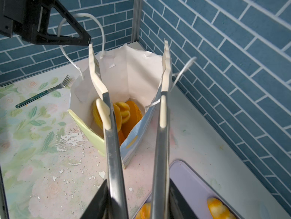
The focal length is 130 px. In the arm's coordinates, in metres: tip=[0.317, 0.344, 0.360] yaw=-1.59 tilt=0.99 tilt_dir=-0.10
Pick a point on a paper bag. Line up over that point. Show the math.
Paper bag: at (137, 73)
Where the gripper would land: (120, 189)
Gap right in the image ≈ 0.027 m
Gap up in the image ≈ 0.254 m
Image right, in the arm's axes = (cos(yaw), sin(yaw)) = (cos(-1.59), sin(-1.59)) = (-0.019, -1.000)
Image up, in the arm's axes = (-sin(yaw), cos(yaw)) = (1.000, -0.019)
Move = gap right · image right + gap up · image up = 0.027 · (-0.019, -1.000) + 0.254 · (1.000, -0.019) = (0.253, -0.032) m
New position = tip + move = (0.317, 0.344) + (0.253, -0.032) = (0.570, 0.312) m
Length of the move = √(0.253² + (-0.032)²) = 0.255 m
Lined up already (within 0.02 m)? 0.255 ≥ 0.02, so no
